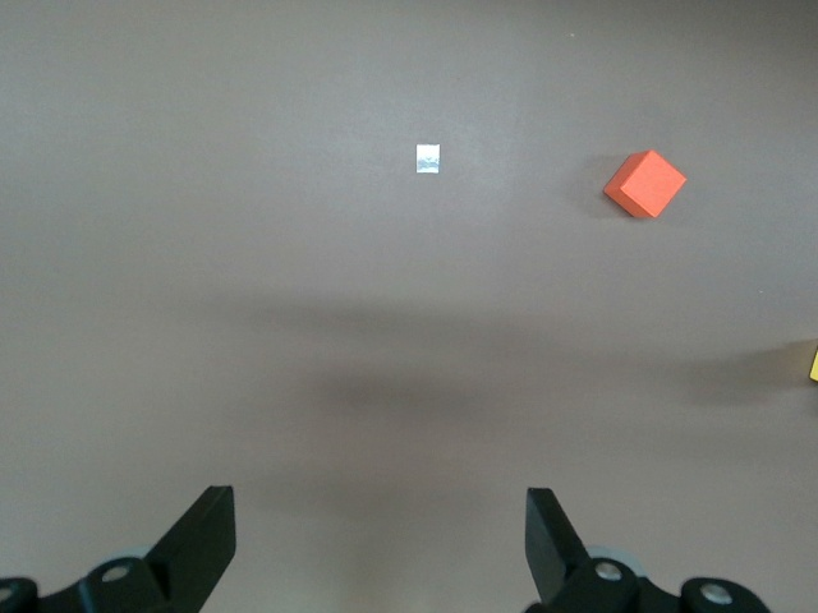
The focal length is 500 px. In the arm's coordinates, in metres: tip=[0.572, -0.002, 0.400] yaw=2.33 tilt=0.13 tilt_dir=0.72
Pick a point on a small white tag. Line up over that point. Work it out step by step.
Small white tag: at (427, 152)
Where the gripper would land: (405, 289)
Gap right in the picture ≈ 0.026 m
Gap up in the picture ≈ 0.150 m
Picture right, in the arm's axes = (cos(yaw), sin(yaw)) = (cos(2.33), sin(2.33)) = (-0.688, 0.725)
Picture up, in the arm's axes = (-sin(yaw), cos(yaw)) = (-0.725, -0.688)
Move = gap right * picture right + gap up * picture up = 0.026 * (-0.688, 0.725) + 0.150 * (-0.725, -0.688) = (-0.127, -0.084) m
Target = tip + move = (0.572, -0.002) + (-0.127, -0.084) = (0.445, -0.086) m
Distance to move = sqrt((-0.127)^2 + (-0.084)^2) = 0.152 m
Lined up to begin with (within 0.02 m)? 0.152 >= 0.02, so no
